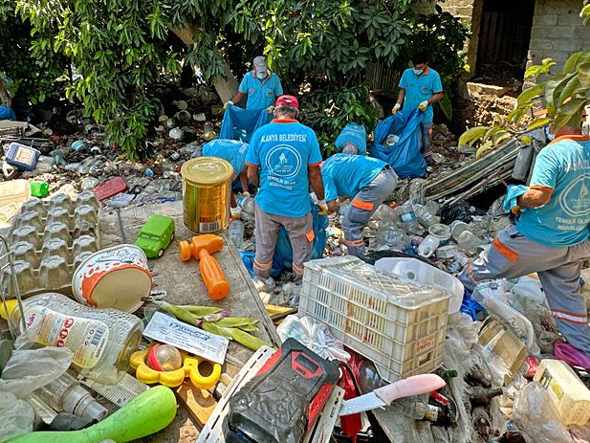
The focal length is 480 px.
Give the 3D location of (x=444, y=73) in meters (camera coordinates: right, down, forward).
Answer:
(2.43, -2.43, 7.98)

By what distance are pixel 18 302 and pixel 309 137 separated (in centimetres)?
251

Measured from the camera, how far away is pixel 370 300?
2.16m

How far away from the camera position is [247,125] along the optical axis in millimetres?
6034

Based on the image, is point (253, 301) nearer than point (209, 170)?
Yes

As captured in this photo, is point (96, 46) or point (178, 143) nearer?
point (96, 46)

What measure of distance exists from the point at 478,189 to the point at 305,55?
2625mm

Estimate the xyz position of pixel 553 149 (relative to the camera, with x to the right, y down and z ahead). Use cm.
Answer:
(155, -43, 297)

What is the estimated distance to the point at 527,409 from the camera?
258 centimetres

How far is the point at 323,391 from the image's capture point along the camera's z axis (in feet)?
4.60

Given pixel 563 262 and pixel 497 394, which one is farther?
pixel 563 262

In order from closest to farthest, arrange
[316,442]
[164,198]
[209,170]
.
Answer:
[316,442] → [209,170] → [164,198]

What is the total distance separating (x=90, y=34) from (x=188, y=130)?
85.8 inches

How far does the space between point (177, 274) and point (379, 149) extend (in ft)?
16.1

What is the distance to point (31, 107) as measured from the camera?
8465mm

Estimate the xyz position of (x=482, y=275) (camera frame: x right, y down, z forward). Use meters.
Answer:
(1.30, 0.37, 3.44)

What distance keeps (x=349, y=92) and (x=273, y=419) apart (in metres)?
5.73

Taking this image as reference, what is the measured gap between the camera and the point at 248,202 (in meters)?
5.08

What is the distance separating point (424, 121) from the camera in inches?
257

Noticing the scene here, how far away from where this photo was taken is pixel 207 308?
1.90 meters

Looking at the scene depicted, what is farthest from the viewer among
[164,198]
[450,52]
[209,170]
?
[450,52]

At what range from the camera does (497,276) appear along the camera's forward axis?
3.40m

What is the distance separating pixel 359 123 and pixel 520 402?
14.5 feet
